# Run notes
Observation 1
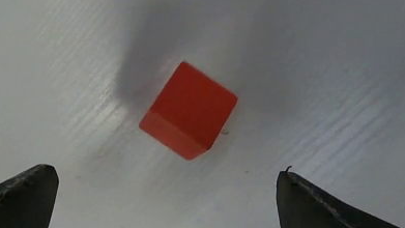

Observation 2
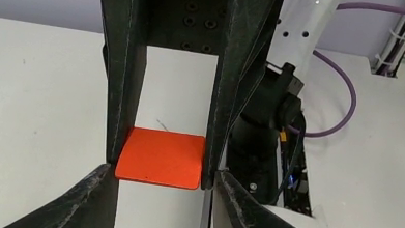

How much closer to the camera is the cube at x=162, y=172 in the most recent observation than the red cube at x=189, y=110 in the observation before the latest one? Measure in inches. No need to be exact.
1 in
